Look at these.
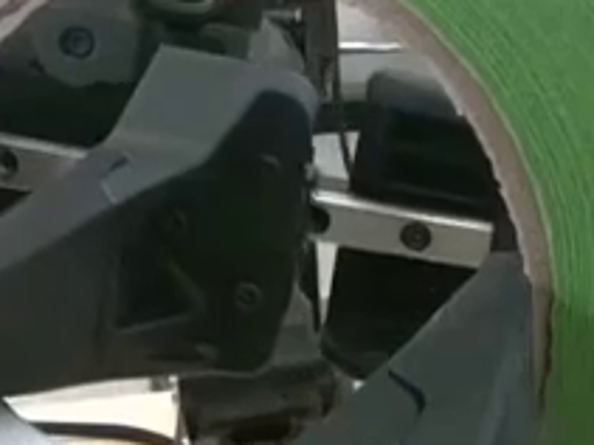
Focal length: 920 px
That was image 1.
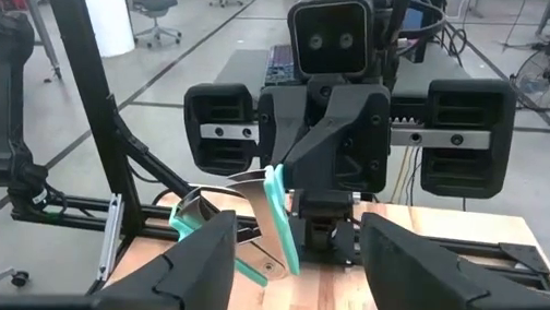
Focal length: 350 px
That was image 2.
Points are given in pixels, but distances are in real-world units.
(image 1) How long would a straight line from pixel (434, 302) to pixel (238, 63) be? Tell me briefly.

~6.8 centimeters

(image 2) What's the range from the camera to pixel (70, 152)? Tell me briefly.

263.5 centimeters or so.

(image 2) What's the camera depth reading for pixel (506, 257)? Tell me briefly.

About 62.7 centimeters from the camera.

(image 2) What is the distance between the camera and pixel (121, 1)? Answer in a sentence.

It's 412.6 centimeters away.

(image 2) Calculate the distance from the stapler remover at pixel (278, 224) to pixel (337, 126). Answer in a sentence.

They're about 6.0 centimeters apart.

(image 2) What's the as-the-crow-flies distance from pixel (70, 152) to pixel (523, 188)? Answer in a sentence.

My estimate is 312.0 centimeters.

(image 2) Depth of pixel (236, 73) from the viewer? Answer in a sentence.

Pixel (236, 73) sits about 124.6 centimeters away.

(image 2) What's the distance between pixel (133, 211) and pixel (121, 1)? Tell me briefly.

Looks like 423.3 centimeters.

